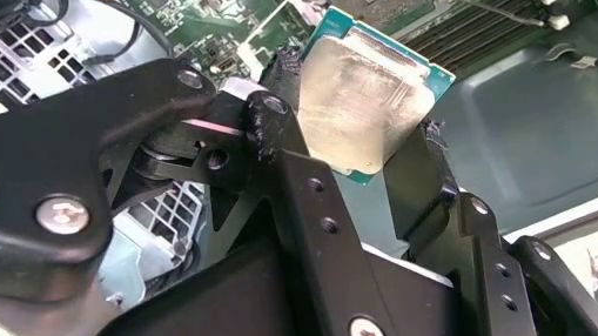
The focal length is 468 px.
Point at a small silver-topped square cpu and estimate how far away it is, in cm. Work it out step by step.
Pixel: (365, 111)
Edges: (301, 68), (411, 132)
Size in pixels = sqrt((411 - 301)^2 + (132 - 68)^2) = 127 px
True size ≈ 4.1 cm
Depth = focal length * true size / size in pixels = 468 * 4.1 / 127 = 15.1 cm
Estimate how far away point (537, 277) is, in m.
0.105
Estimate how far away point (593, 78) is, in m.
0.266
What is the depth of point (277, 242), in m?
0.079
